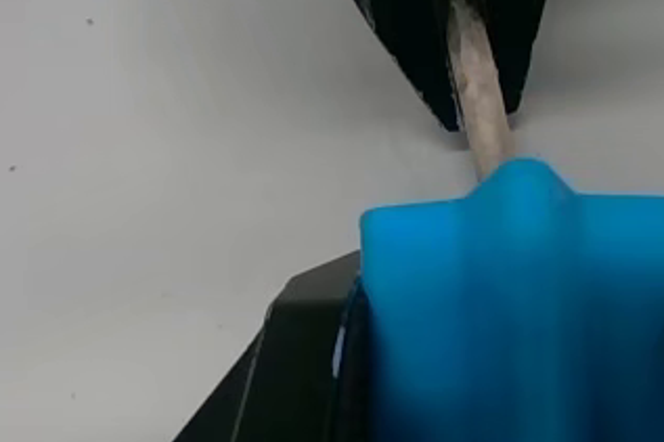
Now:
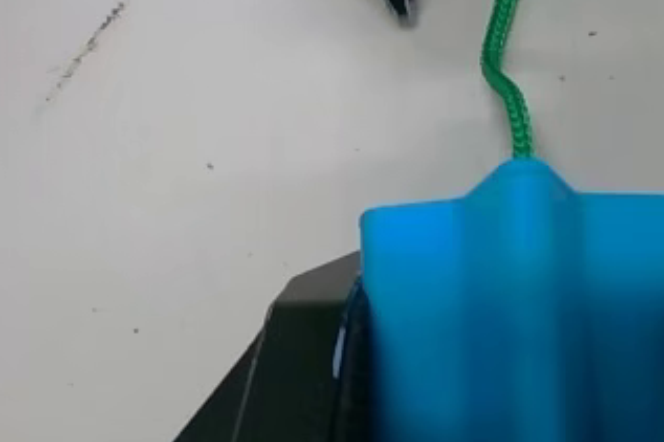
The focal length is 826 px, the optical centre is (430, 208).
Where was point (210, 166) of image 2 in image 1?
[92, 22]
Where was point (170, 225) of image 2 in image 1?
[52, 75]
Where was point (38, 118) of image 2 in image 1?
out of view
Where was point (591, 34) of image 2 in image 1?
out of view
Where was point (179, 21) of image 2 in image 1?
out of view
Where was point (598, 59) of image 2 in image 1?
out of view
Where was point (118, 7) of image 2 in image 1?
out of view
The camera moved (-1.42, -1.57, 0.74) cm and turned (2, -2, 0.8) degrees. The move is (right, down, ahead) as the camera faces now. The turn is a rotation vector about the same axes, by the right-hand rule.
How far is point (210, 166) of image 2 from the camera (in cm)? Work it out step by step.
Match in image 1: (92, 22)
Lens distortion: small
Without the rotation = (92, 22) rotated by (-2, 2, -0.8) degrees = (125, 59)
Shift in y = 59 - 166 = -107 px
Pixels from centre = 59 - 208 = -149 px
Depth = (focal length * move down - pixels from centre * move ahead) / shift = (826 * (-1.57) - (-149) * 0.74) / (-107) = (-1296.82 - (-110.26)) / (-107) = -1186.56 / (-107) = 11.1 cm
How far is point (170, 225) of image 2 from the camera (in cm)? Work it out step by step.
Match in image 1: (52, 75)
Lens distortion: small
Without the rotation = (52, 75) rotated by (-2, 2, -0.8) degrees = (86, 111)
Shift in y = 111 - 225 = -114 px
Pixels from centre = 111 - 208 = -97 px
Depth = (focal length * move down - pixels from centre * move ahead) / shift = (826 * (-1.57) - (-97) * 0.74) / (-114) = (-1296.82 - (-71.78)) / (-114) = -1225.04 / (-114) = 10.7 cm
